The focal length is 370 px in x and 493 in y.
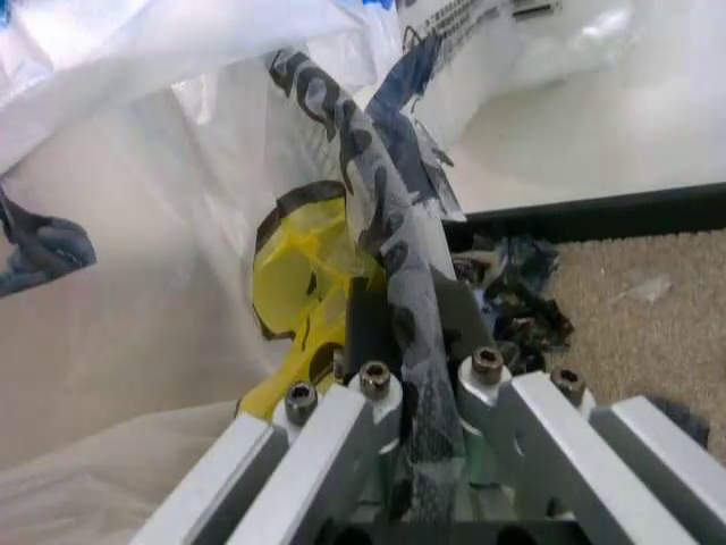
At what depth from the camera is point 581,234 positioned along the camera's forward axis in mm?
467

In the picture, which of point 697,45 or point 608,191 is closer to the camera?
point 697,45

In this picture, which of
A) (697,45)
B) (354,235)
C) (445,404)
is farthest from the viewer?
(697,45)

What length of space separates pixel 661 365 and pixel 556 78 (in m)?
0.25

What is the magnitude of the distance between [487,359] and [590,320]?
0.41 metres

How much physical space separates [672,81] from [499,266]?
0.727 feet

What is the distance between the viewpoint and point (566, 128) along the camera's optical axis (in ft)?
1.30

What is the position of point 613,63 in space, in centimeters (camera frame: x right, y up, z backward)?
(22.4, 14.1, -32.1)

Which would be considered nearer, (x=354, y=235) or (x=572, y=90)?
(x=354, y=235)

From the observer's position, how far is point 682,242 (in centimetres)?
43.1

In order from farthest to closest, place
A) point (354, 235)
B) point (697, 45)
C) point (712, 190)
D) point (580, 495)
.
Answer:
point (712, 190) > point (697, 45) > point (354, 235) > point (580, 495)

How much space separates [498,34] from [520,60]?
1.18 inches

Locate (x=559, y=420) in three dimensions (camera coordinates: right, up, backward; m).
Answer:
(0.039, -0.021, -0.071)

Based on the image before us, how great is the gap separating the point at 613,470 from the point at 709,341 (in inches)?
17.54

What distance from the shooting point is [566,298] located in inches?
17.61

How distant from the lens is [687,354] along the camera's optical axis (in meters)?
0.37

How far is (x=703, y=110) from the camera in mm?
358

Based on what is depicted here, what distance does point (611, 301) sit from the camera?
16.80 inches

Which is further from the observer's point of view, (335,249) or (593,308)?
(593,308)

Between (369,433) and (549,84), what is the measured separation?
1.262ft

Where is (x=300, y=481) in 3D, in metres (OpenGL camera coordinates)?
(-0.010, -0.026, -0.063)

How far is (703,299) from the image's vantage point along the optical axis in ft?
1.29

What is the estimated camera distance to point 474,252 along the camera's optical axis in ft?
1.68
